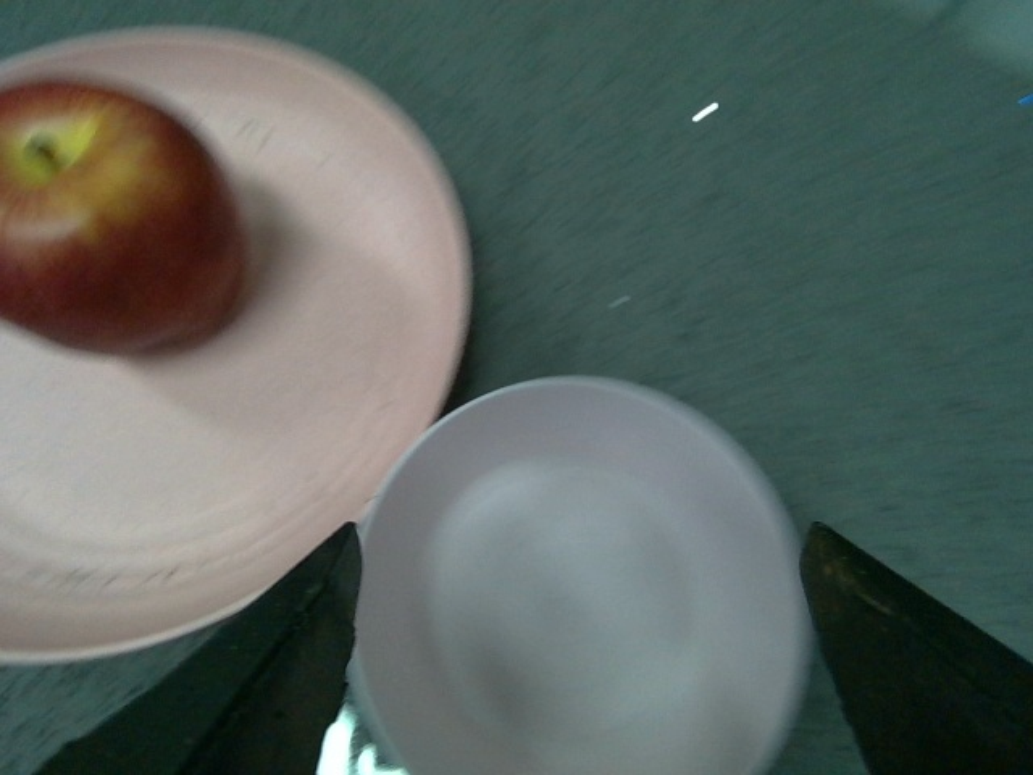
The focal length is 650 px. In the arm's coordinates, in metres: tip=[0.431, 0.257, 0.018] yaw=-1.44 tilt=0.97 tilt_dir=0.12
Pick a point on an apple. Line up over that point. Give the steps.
Apple: at (123, 241)
Where the gripper would land: (531, 620)
Gap right in the picture ≈ -0.117 m
Gap up in the picture ≈ 0.090 m
Picture right, in the arm's axes = (cos(yaw), sin(yaw)) = (cos(-1.44), sin(-1.44)) = (0.130, -0.991)
Picture up, in the arm's axes = (-sin(yaw), cos(yaw)) = (0.991, 0.130)
Move = gap right × picture right + gap up × picture up = -0.117 × (0.130, -0.991) + 0.090 × (0.991, 0.130) = (0.074, 0.128) m
New position = tip + move = (0.431, 0.257) + (0.074, 0.128) = (0.505, 0.385) m
Distance to move = √(0.074² + 0.128²) = 0.148 m
Lined up before moving (within 0.02 m)? 0.148 ≥ 0.02, so no
